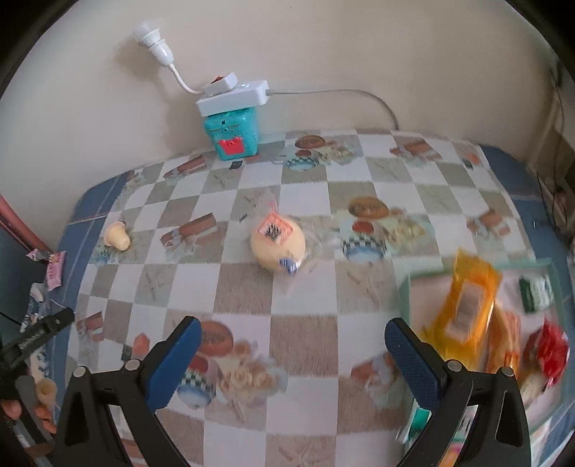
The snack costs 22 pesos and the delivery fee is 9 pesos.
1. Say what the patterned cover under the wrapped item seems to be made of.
It seems to be made of fabric.
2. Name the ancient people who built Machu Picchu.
The Inca built Machu Picchu.
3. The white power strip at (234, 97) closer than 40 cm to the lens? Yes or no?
Yes.
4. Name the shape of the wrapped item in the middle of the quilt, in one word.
Round
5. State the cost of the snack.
22 pesos
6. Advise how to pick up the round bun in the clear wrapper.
Grip it gently so the soft bun isn't squashed.
